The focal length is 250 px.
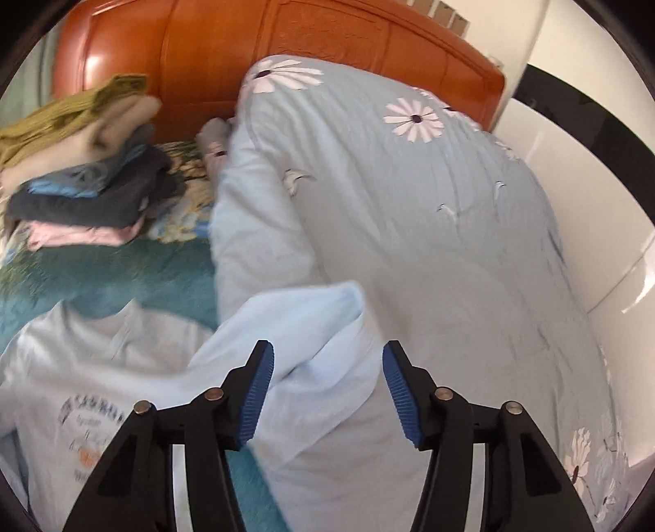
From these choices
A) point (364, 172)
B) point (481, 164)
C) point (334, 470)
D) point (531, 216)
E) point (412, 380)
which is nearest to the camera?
point (412, 380)

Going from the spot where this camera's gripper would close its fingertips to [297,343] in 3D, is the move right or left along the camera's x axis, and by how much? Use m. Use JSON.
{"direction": "left", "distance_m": 0.026}

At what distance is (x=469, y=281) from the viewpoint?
0.411m

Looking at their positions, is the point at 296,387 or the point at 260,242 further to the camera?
the point at 260,242

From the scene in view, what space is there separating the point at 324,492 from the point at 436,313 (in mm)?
273

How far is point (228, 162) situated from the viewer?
1.074ft

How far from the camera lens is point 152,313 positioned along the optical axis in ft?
0.857

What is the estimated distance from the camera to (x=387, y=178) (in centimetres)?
45.9

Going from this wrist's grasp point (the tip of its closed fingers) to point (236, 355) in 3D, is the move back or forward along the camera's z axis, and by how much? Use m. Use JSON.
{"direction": "forward", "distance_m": 0.077}

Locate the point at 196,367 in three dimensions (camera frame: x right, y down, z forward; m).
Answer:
(-0.126, 0.083, 0.210)

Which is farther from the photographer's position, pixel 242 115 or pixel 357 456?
pixel 242 115

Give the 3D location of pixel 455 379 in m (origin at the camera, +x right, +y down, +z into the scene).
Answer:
(0.166, 0.127, 0.276)

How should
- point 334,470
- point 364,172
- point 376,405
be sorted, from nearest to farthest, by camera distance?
point 334,470, point 376,405, point 364,172

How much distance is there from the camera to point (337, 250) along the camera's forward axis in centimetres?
32.9

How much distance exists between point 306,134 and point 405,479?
49.9 centimetres

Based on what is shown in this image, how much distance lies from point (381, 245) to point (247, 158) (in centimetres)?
23.7

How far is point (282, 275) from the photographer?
0.263 metres

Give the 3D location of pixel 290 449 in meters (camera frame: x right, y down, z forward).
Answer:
(-0.033, 0.150, 0.186)

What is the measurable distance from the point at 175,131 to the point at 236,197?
543mm

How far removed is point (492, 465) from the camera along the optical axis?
0.049 meters

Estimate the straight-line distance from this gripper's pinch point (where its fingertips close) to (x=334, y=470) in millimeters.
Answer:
140

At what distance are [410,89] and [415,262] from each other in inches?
17.49

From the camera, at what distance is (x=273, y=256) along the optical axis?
0.267 metres

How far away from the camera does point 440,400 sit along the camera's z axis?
2.78 inches

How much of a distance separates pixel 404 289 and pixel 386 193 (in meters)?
0.211

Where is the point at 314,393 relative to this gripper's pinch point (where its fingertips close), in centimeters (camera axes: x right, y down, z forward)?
(-1.2, 6.4, 8.0)

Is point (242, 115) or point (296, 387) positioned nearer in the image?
point (296, 387)
